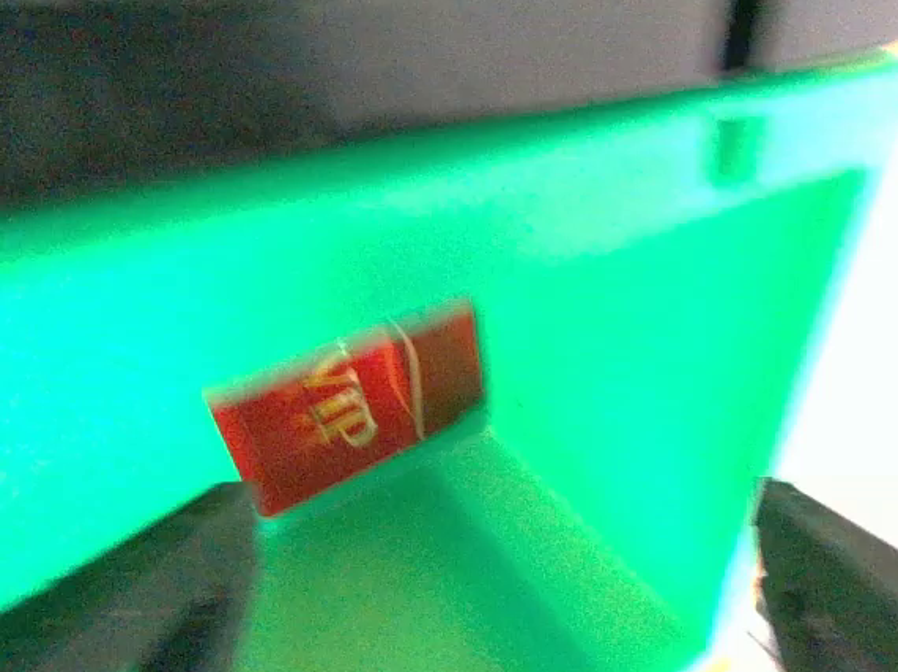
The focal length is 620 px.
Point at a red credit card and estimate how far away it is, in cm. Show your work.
Location: (366, 402)
Opposite edges: (234, 462), (476, 347)
Size in the image = √((476 - 234)² + (462 - 347)²) = 268 px
Real size ≈ 5.8 cm
Distance from the camera = focal length · real size / size in the image = 620 · 5.8 / 268 = 13.4 cm
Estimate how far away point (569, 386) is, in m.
0.129
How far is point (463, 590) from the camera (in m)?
0.132
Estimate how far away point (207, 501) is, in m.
0.087
